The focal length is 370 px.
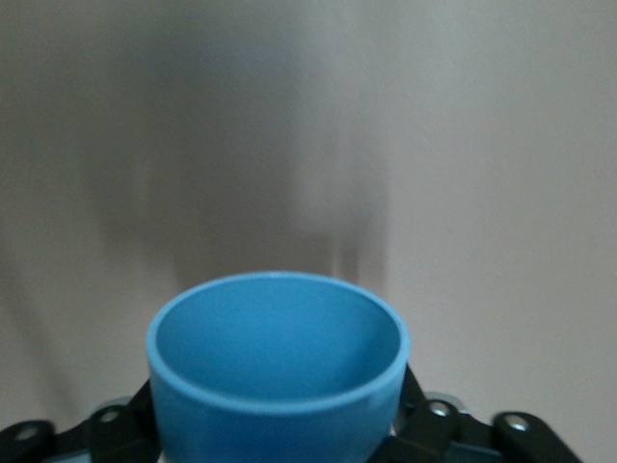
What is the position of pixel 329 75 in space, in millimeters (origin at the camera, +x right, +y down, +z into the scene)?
(9, -81, 191)

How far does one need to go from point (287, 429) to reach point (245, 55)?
0.564 ft

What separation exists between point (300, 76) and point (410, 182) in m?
0.079

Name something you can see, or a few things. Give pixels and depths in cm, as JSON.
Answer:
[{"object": "cup", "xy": [278, 367], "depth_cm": 15.2}]

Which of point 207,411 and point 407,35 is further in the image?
point 407,35

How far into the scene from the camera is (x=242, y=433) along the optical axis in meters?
0.086

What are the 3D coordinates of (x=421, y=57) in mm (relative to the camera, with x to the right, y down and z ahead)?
(57, -91, 192)

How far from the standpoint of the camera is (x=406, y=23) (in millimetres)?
190

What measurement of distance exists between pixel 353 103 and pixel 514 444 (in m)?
0.158

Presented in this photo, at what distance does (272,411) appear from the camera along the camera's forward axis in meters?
0.084

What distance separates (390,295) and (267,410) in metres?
0.130

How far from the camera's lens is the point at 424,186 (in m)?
0.198

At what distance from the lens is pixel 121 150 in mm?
188

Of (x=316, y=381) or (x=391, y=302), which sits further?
(x=391, y=302)

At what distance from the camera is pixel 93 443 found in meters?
0.096

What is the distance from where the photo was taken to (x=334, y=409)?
0.087 meters

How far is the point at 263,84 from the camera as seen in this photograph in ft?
0.621

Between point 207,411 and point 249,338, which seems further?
point 249,338
